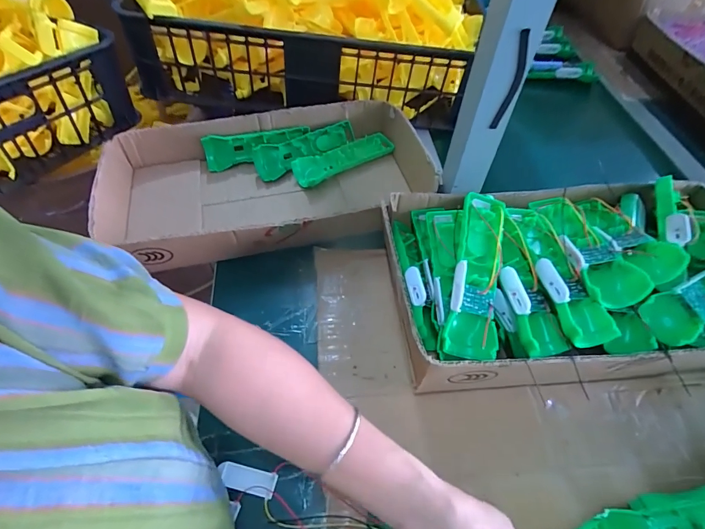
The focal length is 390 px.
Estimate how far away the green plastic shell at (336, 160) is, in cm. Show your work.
Edge pixels: (294, 176), (392, 143)
Real size ≈ 16.0 cm
Size in pixels = √((392 − 294)² + (176 − 143)²) = 103 px
Depth = focal length × real size / size in pixels = 390 × 16.0 / 103 = 60.6 cm
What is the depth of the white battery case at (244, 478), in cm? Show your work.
Edge pixels: (217, 468), (276, 483)
Real size ≈ 5.6 cm
Size in pixels = √((276 − 217)² + (483 − 468)²) = 61 px
Depth = focal length × real size / size in pixels = 390 × 5.6 / 61 = 35.8 cm
